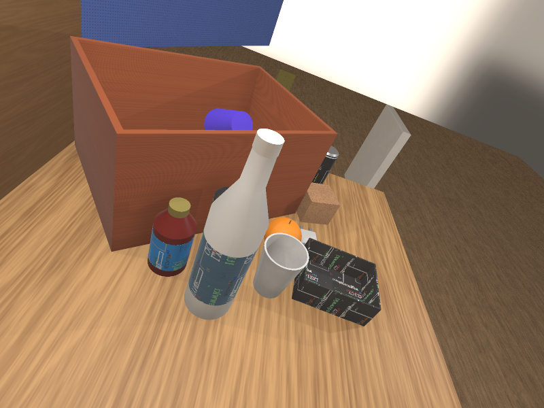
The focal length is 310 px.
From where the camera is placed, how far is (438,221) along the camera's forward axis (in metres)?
2.631

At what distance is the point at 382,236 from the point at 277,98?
0.428 metres

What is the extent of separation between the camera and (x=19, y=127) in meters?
0.669

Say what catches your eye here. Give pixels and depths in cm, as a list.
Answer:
- cup [285, 256]: 55.4 cm
- bottle [232, 232]: 36.2 cm
- box [318, 205]: 70.3 cm

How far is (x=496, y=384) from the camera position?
5.111 feet

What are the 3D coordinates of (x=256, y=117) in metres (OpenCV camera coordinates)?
(-0.039, -0.219, 0.800)

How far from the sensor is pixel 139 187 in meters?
0.447

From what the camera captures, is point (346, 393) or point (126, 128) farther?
point (126, 128)

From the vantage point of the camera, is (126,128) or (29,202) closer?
(29,202)

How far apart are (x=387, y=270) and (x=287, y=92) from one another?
45.5 centimetres

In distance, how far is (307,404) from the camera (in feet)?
1.424

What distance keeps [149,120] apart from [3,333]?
1.565 ft

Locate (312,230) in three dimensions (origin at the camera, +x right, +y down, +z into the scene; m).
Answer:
(0.093, 0.060, 0.723)

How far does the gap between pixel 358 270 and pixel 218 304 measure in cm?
31.0

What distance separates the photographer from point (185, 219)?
458 millimetres

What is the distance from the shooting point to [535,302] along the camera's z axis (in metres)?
2.217

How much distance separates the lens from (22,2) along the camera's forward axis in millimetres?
573

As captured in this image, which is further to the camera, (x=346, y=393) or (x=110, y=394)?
(x=346, y=393)
